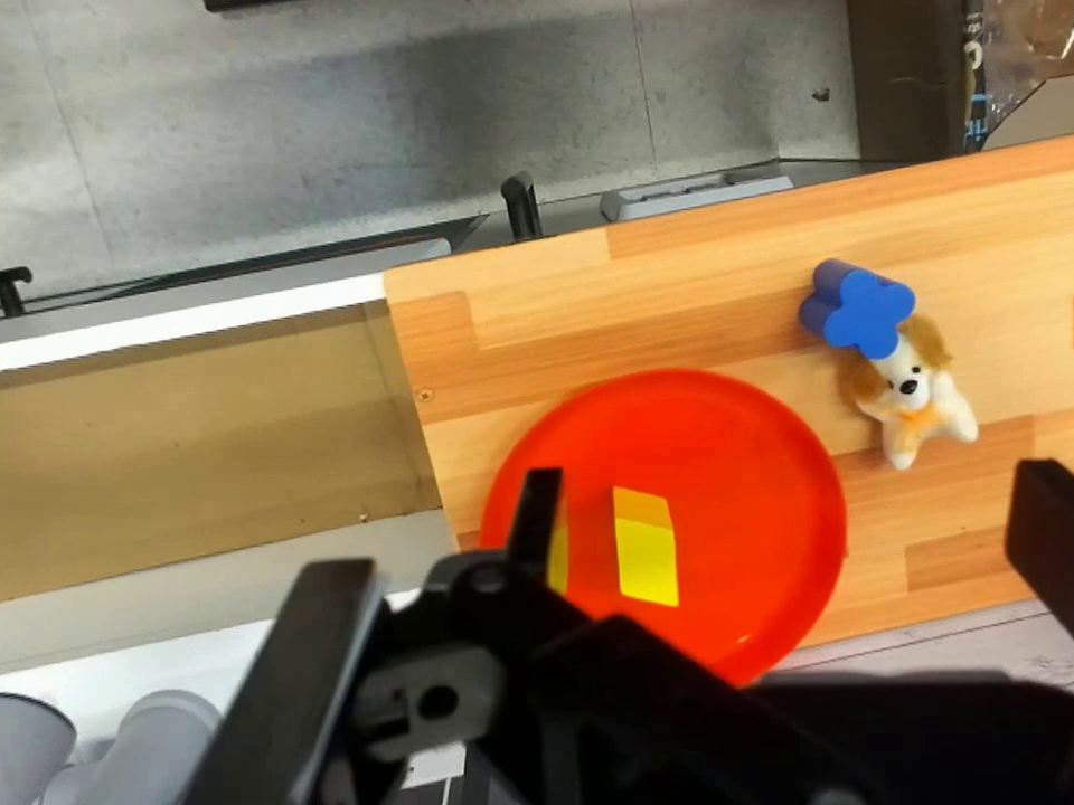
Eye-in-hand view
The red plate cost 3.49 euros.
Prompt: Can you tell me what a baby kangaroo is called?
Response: A baby kangaroo is called a joey.

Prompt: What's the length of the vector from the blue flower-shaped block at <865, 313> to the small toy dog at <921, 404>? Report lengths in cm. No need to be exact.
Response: 5 cm

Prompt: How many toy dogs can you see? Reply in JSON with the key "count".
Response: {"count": 1}

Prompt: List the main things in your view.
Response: toy dog, blue flower-shaped object, red plate, yellow blocks, wooden surface

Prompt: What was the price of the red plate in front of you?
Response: The red plate cost 3.49 euros.

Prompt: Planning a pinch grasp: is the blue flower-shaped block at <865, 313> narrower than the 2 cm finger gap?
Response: no

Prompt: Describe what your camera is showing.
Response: A wooden surface holds a round red plate with yellow pieces on it, next to a small plush dog and a blue flower-shaped object, with dark gripper parts in the foreground.

